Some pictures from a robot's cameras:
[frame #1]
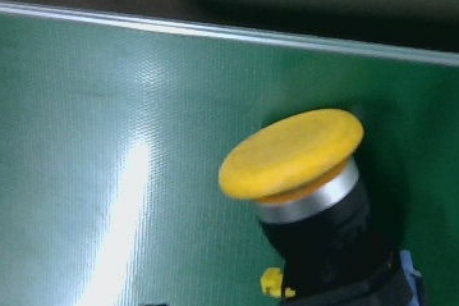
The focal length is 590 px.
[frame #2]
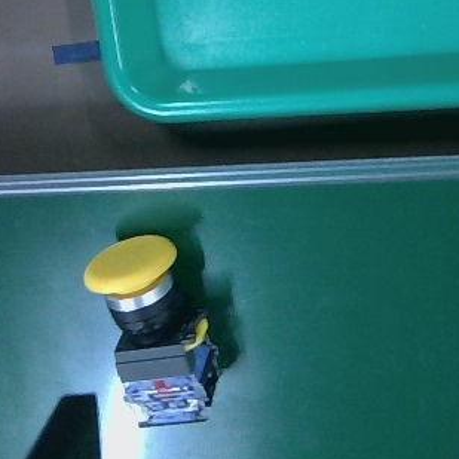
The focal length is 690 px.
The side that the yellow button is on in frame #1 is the right.
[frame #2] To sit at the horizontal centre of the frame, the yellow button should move right.
